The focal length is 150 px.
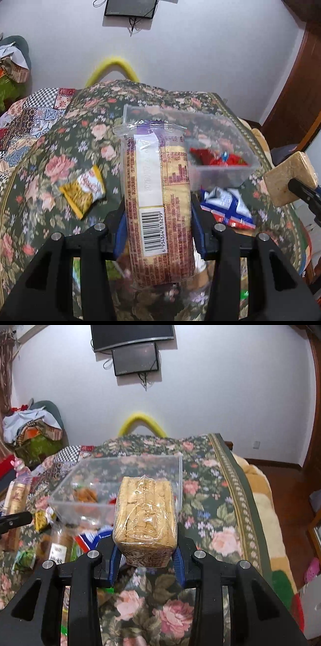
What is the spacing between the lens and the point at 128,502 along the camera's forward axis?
97 millimetres

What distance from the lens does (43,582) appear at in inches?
1.68

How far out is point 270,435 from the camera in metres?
1.322

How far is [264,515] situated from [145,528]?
30.9 centimetres

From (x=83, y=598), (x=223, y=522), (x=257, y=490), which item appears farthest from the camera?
(x=257, y=490)

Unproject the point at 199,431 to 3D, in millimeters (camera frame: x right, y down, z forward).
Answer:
(399, -530, 1423)

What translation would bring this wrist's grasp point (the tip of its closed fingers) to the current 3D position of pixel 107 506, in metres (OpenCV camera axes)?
(-0.069, -0.006, 0.097)

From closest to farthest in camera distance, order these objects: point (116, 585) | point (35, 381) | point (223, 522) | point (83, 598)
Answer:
point (83, 598)
point (116, 585)
point (223, 522)
point (35, 381)

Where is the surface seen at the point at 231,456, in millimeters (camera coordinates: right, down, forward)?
(244, -99, 473)

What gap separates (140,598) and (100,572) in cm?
15.4

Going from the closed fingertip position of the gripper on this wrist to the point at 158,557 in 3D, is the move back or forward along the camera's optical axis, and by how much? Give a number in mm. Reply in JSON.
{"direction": "back", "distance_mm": 31}

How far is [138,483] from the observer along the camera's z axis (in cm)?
10.8

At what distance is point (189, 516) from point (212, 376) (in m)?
1.373

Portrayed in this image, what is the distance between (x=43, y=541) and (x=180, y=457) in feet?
1.075

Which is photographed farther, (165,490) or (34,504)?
(34,504)

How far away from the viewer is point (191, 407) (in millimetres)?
1277

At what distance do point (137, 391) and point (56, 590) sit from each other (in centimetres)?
149.7

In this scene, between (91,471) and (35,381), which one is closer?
(91,471)

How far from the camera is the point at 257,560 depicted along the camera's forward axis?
190mm

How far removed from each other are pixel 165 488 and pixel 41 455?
4.472 feet

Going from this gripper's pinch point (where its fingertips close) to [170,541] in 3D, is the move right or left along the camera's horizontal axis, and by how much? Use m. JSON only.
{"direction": "right", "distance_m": 0.018}

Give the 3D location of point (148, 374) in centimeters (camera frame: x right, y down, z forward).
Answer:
(-7.8, -100.1, 110.4)

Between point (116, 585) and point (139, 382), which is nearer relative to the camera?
point (116, 585)

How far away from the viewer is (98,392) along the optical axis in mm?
1215

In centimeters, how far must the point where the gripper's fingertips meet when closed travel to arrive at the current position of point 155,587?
11.8

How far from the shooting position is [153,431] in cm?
144.7

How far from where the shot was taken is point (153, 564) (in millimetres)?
112
